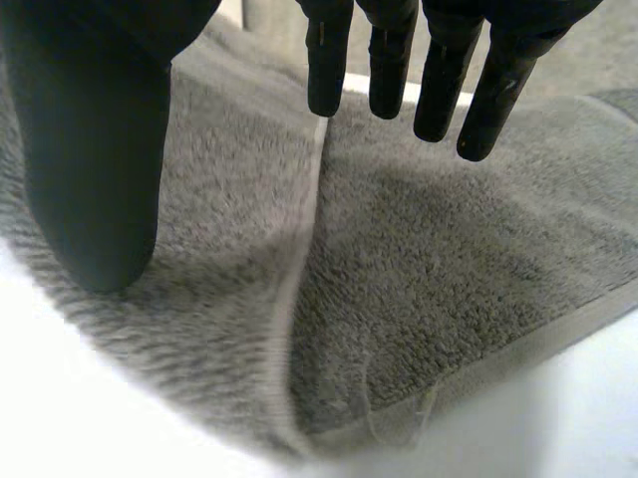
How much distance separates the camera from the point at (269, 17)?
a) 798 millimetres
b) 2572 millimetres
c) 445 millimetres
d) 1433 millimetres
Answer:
a
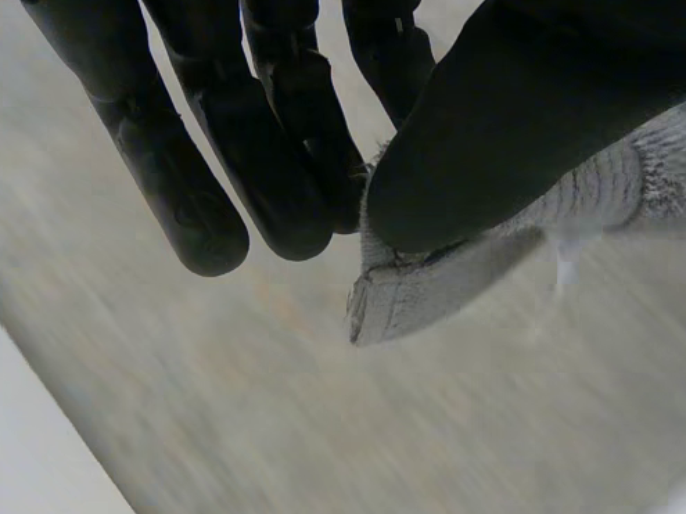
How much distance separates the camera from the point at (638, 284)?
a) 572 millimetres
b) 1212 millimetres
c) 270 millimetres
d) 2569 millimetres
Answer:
a
